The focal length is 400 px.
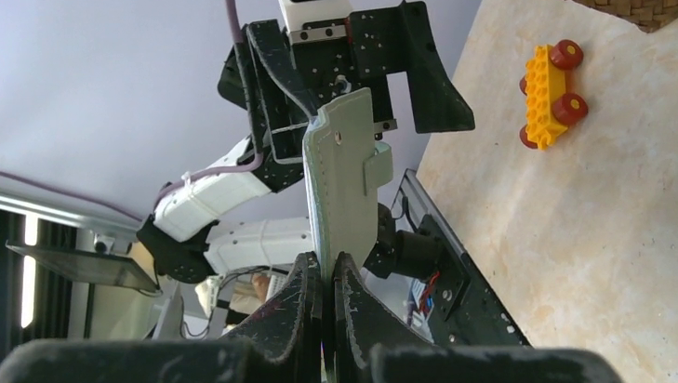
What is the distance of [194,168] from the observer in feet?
2.702

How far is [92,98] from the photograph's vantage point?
76.8 cm

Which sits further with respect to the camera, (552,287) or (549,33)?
(549,33)

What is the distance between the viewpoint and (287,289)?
0.103m

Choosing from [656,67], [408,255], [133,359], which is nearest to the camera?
[133,359]

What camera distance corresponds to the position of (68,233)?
2985mm

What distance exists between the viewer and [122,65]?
748mm

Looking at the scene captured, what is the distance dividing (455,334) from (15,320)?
3.788 meters

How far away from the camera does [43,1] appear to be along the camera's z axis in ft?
2.313

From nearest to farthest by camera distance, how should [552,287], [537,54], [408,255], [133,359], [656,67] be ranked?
[133,359], [656,67], [552,287], [537,54], [408,255]

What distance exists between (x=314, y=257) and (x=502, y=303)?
342 millimetres

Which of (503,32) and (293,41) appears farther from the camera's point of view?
(503,32)

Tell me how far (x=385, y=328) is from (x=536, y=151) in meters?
0.398

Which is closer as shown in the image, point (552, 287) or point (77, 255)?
point (552, 287)

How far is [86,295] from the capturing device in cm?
394.2

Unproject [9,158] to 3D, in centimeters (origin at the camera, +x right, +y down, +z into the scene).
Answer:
(-66.7, -6.7, 80.8)

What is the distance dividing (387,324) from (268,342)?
25 millimetres

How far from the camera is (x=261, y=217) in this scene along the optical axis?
0.871 m

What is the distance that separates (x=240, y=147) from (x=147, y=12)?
1.387 feet

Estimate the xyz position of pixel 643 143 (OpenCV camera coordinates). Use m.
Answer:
(0.221, -0.035, 0.290)

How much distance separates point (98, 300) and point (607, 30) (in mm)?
4755

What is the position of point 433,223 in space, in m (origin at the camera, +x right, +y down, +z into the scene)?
(0.145, 0.050, 0.617)

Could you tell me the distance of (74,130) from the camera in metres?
0.790
